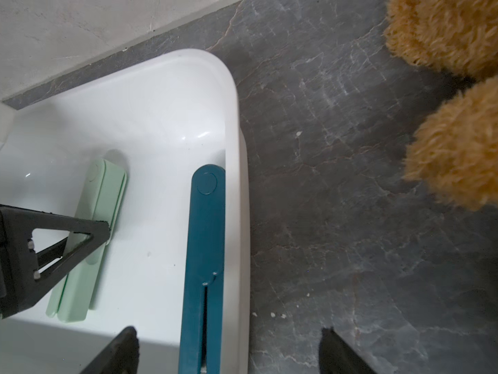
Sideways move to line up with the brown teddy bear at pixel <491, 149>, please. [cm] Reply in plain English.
The left/right displacement of the brown teddy bear at pixel <491, 149> relative to the tool tip is 9.3 centimeters to the right.
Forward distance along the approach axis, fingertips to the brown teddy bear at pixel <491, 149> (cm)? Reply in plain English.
The approach depth from the fingertips to the brown teddy bear at pixel <491, 149> is about 2.1 centimeters.
